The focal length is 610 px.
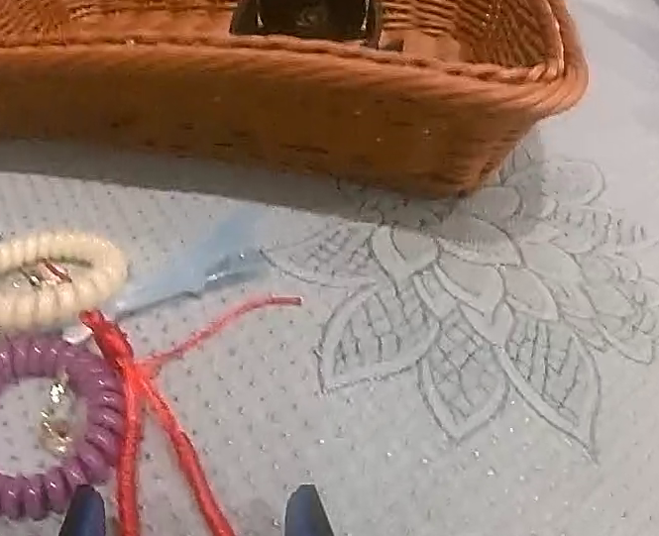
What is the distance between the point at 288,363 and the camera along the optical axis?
0.165m

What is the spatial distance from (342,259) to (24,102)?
140 mm

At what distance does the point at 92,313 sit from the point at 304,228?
3.05 inches

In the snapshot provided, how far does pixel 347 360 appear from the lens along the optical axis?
0.167m

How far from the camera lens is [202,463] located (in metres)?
0.141

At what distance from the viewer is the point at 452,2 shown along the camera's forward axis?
1.004 ft

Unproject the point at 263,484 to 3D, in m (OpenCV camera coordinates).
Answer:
(-0.015, 0.051, 0.138)

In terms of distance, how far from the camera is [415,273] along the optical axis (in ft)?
0.635

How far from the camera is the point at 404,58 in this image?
0.166m

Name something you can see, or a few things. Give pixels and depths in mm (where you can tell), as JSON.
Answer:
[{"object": "black watch", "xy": [306, 4], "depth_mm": 238}, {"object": "light blue clip", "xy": [202, 271], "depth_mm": 188}, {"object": "cream ring bracelet", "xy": [39, 281]}, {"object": "red cord", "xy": [192, 509]}, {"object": "brown wicker basket", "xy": [499, 103], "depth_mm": 160}, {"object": "bed cover", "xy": [599, 509], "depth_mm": 138}]

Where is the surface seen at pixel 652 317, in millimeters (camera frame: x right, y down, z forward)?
(113, 13, 190)

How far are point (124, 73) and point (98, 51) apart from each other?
0.011 meters

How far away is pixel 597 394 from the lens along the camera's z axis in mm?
165

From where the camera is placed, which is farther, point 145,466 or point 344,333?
point 344,333

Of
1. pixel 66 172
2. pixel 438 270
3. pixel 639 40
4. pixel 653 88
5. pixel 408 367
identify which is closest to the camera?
pixel 408 367

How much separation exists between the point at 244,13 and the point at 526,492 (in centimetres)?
20.1

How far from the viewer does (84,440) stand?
5.40 inches

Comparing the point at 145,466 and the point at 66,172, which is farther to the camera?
the point at 66,172
